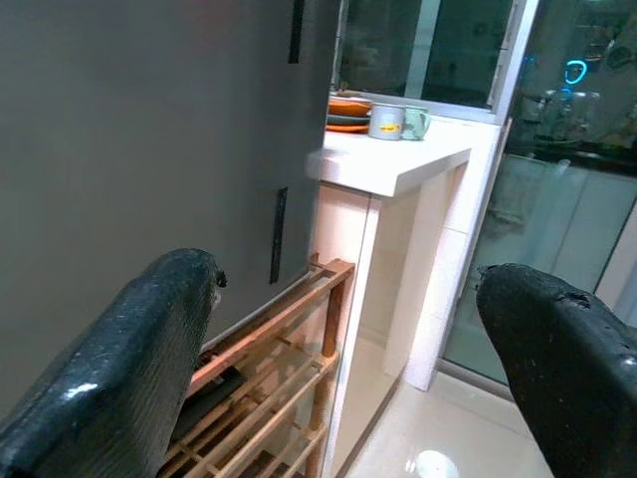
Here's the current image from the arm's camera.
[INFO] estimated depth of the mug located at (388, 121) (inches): 36.4
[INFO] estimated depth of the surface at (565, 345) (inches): 2.7
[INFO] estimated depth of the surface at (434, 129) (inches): 40.7
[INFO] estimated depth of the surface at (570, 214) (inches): 43.1
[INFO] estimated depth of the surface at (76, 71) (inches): 8.9
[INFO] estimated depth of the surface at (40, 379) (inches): 2.2
